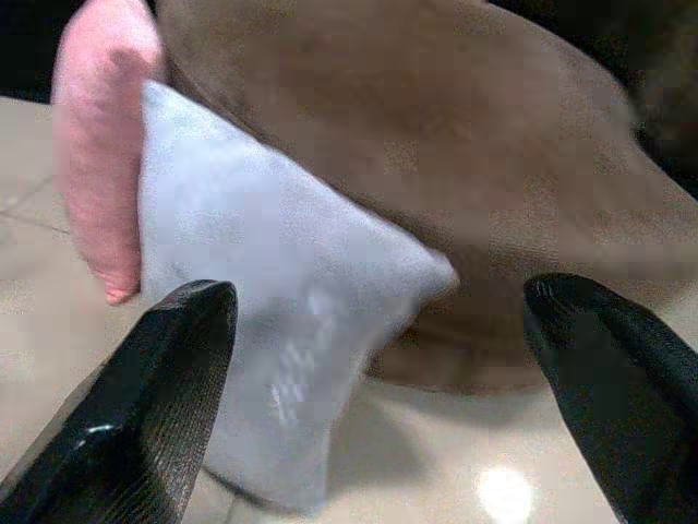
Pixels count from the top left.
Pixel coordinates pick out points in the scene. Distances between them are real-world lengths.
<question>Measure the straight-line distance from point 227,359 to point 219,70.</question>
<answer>About 16.2 inches.</answer>
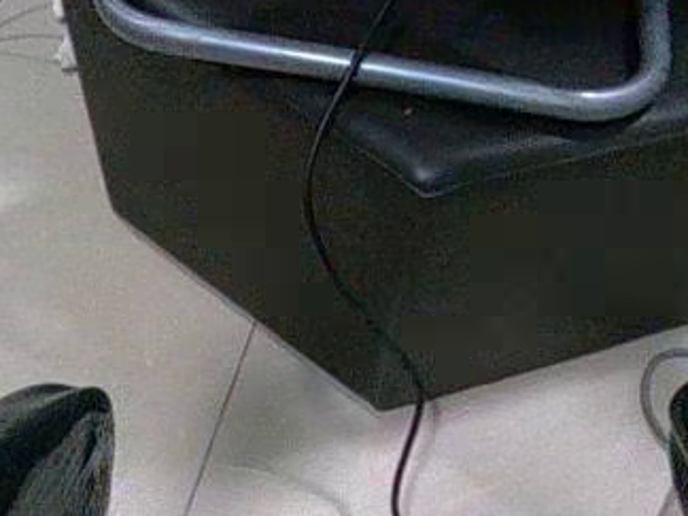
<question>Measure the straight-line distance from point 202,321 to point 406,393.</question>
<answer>About 8.7 inches.</answer>
